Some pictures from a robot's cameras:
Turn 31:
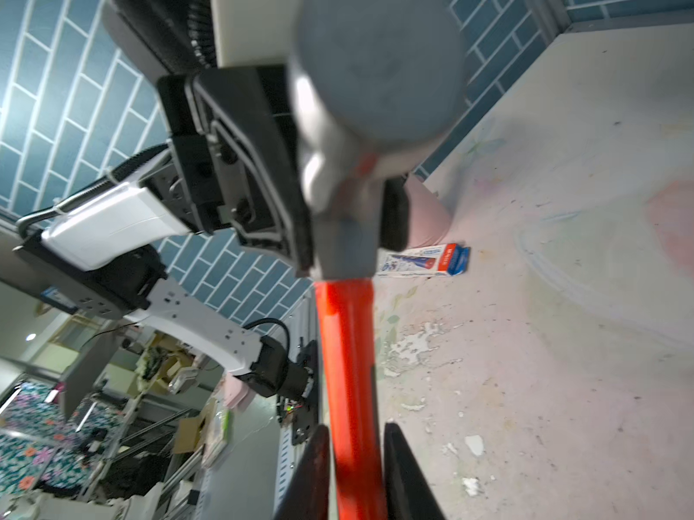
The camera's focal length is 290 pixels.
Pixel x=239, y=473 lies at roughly 64.1 centimeters from the camera.
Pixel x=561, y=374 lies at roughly 27.2 centimeters from the camera.
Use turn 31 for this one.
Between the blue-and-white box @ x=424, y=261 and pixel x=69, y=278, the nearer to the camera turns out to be pixel x=69, y=278.
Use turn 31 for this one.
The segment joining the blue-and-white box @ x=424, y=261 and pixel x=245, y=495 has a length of 56.6 centimeters.
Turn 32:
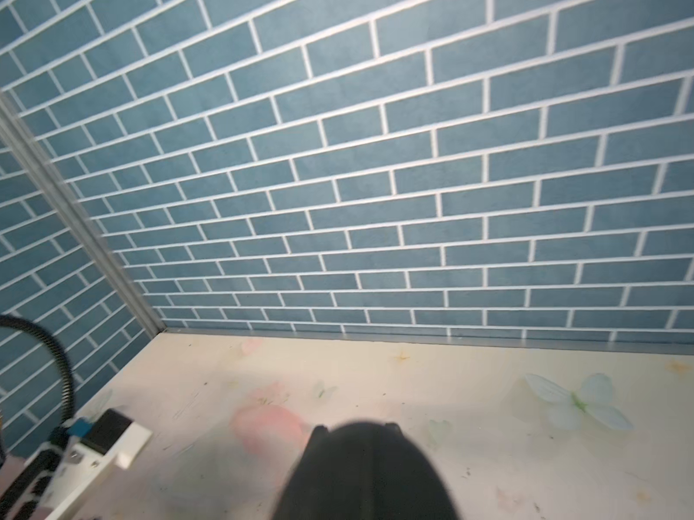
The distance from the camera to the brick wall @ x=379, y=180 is 44.6 centimeters.
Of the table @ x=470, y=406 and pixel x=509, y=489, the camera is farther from the table @ x=470, y=406.
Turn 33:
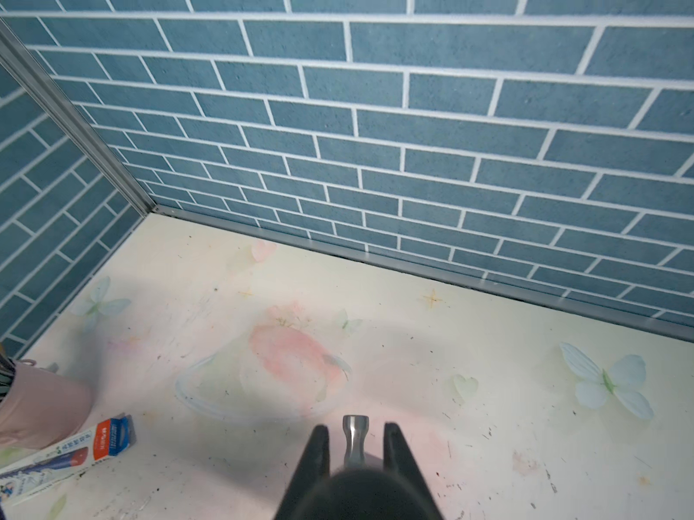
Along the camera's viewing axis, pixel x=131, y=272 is 58.7 centimeters out.
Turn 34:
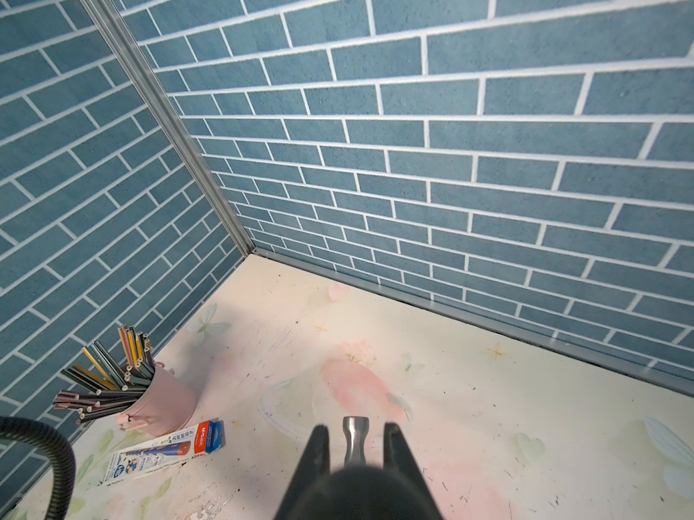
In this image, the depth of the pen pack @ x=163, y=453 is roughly 48.9 centimeters.
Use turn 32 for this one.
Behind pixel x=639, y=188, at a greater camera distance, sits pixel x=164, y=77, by 10.5 centimeters.
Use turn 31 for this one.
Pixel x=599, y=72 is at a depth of 42.1 centimeters.
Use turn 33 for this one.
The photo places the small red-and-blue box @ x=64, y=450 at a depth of 40.3 centimeters.
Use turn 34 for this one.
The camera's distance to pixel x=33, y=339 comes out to 52.6 centimeters.
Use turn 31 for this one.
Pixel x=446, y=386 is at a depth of 35.9 centimeters.
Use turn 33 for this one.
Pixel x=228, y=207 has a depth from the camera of 63.3 centimeters.
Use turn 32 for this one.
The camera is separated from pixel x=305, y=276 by 58.5 centimeters.
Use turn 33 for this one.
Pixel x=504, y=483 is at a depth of 34.3 centimeters.
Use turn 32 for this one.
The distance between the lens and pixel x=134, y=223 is 65.2 centimeters.
